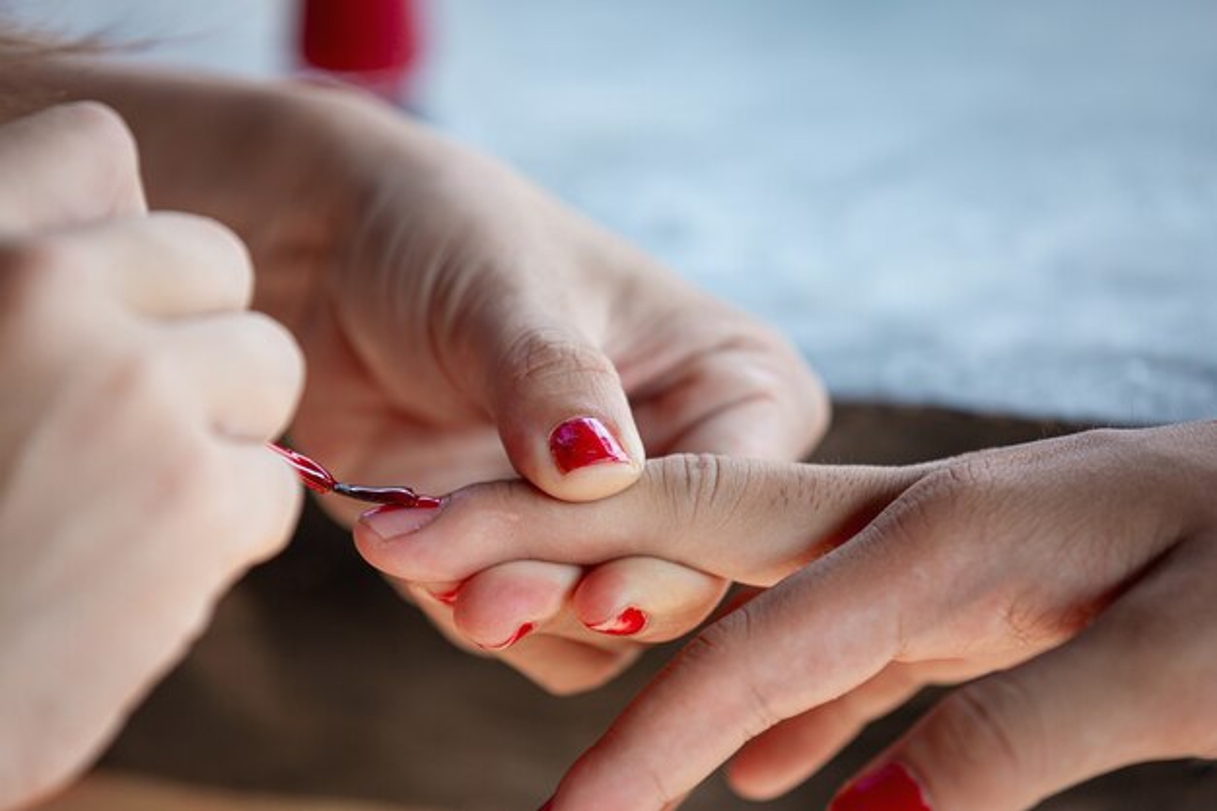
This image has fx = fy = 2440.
Which has more distance from the camera: the surface at (195, 360) or the nail polish brush at (350, 491)?
Answer: nail polish brush at (350, 491)
Pick the nearer of the surface at (308, 539) and the surface at (461, 238).
Answer: surface at (461, 238)
What is the depth value of the surface at (611, 481) in centimeters? Leave out the unit.
Answer: 31
